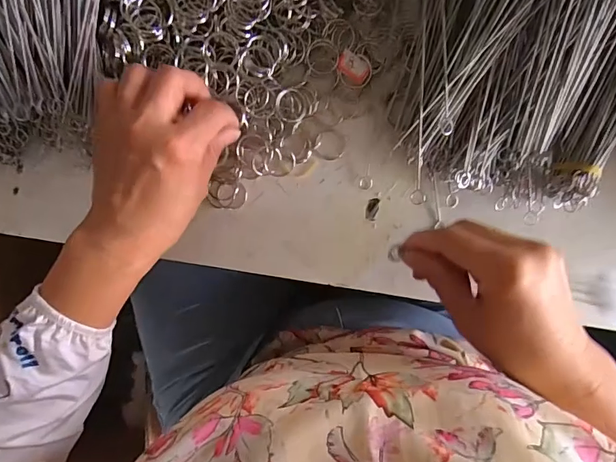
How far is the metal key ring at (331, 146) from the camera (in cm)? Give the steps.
Edges: (313, 146), (345, 146)
Physical size ≈ 2.5 cm
Apparent size = 345 − 313 = 32 px
Focal length ≈ 430 px
Distance = focal length × physical size ÷ apparent size = 430 × 2.5 ÷ 32 = 33.6 cm
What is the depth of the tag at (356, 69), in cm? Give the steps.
Edges: (337, 61), (370, 76)
Physical size ≈ 2.7 cm
Apparent size = √((370 − 337)² + (76 − 61)²) = 36 px
Distance = focal length × physical size ÷ apparent size = 430 × 2.7 ÷ 36 = 32.2 cm
